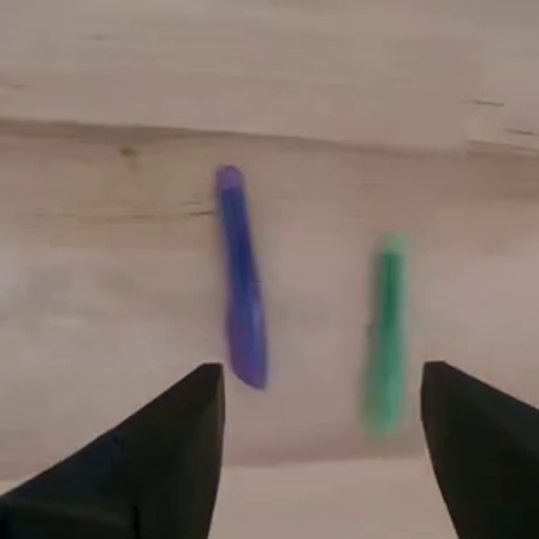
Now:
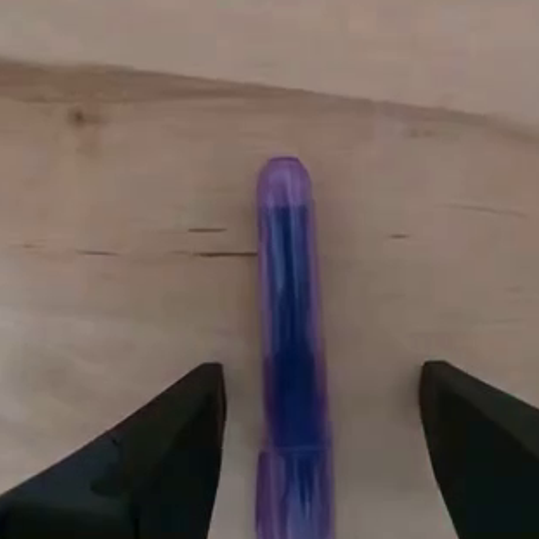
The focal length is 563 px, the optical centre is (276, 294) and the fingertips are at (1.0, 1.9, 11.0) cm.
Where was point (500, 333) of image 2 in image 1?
[334, 238]
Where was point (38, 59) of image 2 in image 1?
[105, 123]
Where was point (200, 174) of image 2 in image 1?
[187, 174]
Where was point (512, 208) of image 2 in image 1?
[336, 181]
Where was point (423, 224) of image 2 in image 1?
[297, 191]
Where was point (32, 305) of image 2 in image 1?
[107, 247]
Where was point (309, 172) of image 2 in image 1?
[241, 172]
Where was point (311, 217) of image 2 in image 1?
[244, 194]
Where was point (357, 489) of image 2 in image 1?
[277, 318]
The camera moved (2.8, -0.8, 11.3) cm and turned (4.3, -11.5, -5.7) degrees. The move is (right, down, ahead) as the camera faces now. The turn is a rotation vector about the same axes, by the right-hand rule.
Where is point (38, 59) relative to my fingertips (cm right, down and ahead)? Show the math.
In image 1: (105, 123)
Lens distortion: small
With the camera's turn undone = (105, 123) rotated by (-4.3, 11.5, 5.7) degrees = (239, 164)
Disparity in x = 239 − 38 = 201 px
Pixels from centre = 239 − 276 = -37 px
Depth = (focal length × move right − pixels from centre × move ahead) / disparity = (563 × 2.8 − (-37) × 11.3) / 201 = (1576.4 − (-418.1)) / 201 = 1994.5 / 201 = 9.9 cm
Right of the camera = (x − centre x) × depth / focal length = (38 − 276) × 9.9 / 563 = -4.2 cm
Down from the camera = (y − centre y) × depth / focal length = (59 − 294) × 9.9 / 563 = -4.1 cm
Offset = (right, down, depth) − fingertips = (-4.2, -4.1, 9.9) − (1.0, 1.9, 11.0) = (-5.2, -6.0, -1.1) cm
Is that point where the fingertips would close? no
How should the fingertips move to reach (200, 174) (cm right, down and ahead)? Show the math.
In image 1: (187, 174)
Lens distortion: small
With the camera's turn undone = (187, 174) rotated by (-4.3, 11.5, 5.7) degrees = (311, 216)
Disparity in x = 311 − 200 = 111 px
Pixels from centre = 311 − 276 = 35 px
Depth = (focal length × move right − pixels from centre × move ahead) / disparity = (563 × 2.8 − 35 × 11.3) / 111 = (1576.4 − 395.5) / 111 = 1180.9 / 111 = 10.6 cm
Right of the camera = (x − centre x) × depth / focal length = (200 − 276) × 10.6 / 563 = -1.4 cm
Down from the camera = (y − centre y) × depth / focal length = (174 − 294) × 10.6 / 563 = -2.3 cm
Offset = (right, down, depth) − fingertips = (-1.4, -2.3, 10.6) − (1.0, 1.9, 11.0) = (-2.4, -4.2, -0.4) cm
Is that point where the fingertips would close? no
